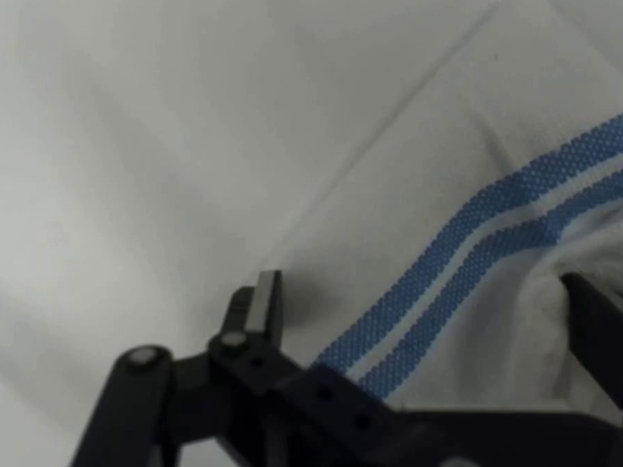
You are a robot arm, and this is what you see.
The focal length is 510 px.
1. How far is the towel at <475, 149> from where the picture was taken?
Approximately 15.8 cm.
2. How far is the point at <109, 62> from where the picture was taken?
Approximately 15.4 cm.
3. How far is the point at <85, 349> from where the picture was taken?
Approximately 18.2 cm.
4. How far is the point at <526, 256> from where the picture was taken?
Approximately 16.3 cm.
